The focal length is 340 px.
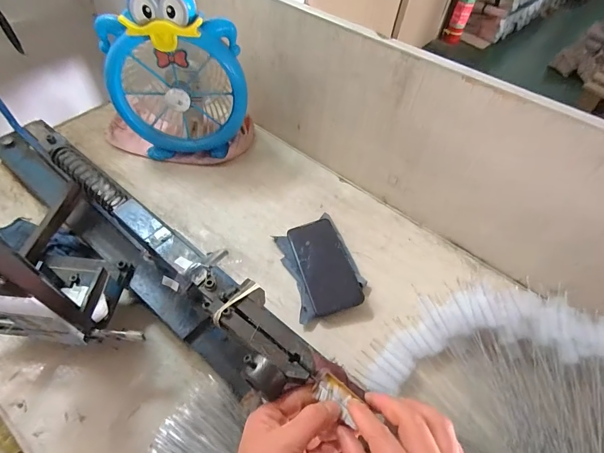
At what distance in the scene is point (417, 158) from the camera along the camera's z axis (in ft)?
1.828

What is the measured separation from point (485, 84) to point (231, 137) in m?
0.438

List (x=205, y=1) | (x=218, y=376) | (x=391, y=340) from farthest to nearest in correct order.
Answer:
(x=205, y=1), (x=391, y=340), (x=218, y=376)

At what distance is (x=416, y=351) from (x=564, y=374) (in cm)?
19.1

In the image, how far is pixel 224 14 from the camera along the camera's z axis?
24.83 inches

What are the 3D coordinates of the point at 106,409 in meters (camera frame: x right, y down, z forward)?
(-0.243, 0.228, 0.428)

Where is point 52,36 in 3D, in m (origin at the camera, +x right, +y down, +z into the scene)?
(-0.656, -0.501, 0.906)

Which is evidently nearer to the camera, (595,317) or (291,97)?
(595,317)

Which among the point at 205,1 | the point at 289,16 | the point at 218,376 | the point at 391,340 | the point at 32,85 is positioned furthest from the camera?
the point at 32,85

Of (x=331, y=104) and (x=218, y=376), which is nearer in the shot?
(x=218, y=376)

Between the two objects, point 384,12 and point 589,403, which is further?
point 384,12

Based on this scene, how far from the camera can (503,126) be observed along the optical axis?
0.444 meters

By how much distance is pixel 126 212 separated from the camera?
0.406m

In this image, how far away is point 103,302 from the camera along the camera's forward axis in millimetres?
426

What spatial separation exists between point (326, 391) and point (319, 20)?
512 millimetres

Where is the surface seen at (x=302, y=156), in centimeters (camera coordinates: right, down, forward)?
(0.1, -14.5, 71.7)

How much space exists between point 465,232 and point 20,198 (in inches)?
30.96

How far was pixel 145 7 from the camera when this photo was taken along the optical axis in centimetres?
48.7

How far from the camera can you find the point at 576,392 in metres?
0.442

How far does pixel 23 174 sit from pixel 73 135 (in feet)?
0.413

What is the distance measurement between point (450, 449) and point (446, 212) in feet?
1.327

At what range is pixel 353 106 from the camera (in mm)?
578

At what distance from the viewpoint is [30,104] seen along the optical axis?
94.4 centimetres
